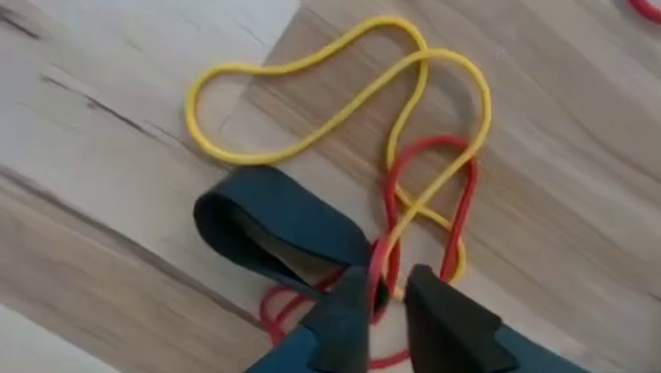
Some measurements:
Query: What's the range from the camera to point column 107, row 308?
A) 234 mm
B) 146 mm
Result: B
Query: What's the range from the camera to point column 226, row 211?
A) 56 mm
B) 251 mm
C) 532 mm
D) 119 mm
Result: D
Query: What's the range from the camera to point column 200, row 58?
A) 62 mm
B) 267 mm
C) 129 mm
Result: C
Query: What's the range from the camera to point column 299, row 304?
A) 143 mm
B) 67 mm
Result: A
Query: What's the range from the camera to point column 616, row 172?
A) 288 mm
B) 132 mm
Result: B
Query: What's the range from the camera to point column 628, row 93?
A) 35 mm
B) 67 mm
C) 127 mm
D) 19 mm
Result: C
Query: What's the distance from my viewpoint to point column 176, row 6?
A) 127 mm
B) 79 mm
Result: A
